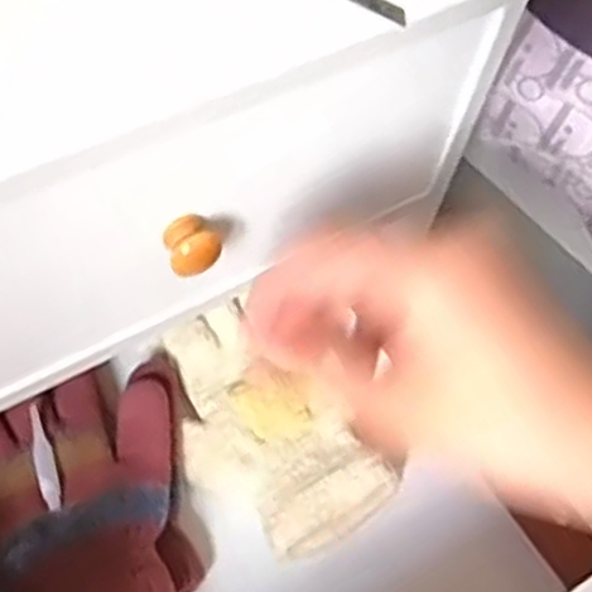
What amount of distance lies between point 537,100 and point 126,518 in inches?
11.80

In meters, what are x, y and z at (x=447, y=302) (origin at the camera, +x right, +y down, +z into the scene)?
(0.049, 0.001, 0.305)

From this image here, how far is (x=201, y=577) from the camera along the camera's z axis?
18.65 inches

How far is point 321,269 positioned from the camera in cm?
31.8

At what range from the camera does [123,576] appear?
43.6 cm

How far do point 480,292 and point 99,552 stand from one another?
9.36 inches

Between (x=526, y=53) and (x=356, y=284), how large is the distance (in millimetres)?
215

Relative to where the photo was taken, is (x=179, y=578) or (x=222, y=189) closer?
(x=222, y=189)

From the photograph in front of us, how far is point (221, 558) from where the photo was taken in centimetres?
48.4

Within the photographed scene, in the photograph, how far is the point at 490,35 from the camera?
0.376m

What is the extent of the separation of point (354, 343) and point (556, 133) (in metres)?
0.231

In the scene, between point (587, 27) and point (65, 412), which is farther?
point (65, 412)

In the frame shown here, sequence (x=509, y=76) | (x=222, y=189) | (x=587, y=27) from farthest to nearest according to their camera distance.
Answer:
1. (x=509, y=76)
2. (x=587, y=27)
3. (x=222, y=189)

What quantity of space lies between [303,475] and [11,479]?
15.0 cm

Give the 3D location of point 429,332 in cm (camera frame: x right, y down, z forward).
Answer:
(4.3, 1.1, 30.5)

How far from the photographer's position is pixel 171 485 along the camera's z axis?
0.475 metres

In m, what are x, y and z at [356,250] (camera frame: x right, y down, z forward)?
(0.020, -0.016, 0.311)

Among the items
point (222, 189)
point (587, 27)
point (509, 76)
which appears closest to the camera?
point (222, 189)

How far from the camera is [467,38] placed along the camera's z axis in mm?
375

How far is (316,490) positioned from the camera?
0.475m

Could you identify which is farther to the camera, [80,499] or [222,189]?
[80,499]

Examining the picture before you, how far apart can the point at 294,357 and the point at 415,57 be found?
0.463ft

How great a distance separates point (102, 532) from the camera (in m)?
0.443
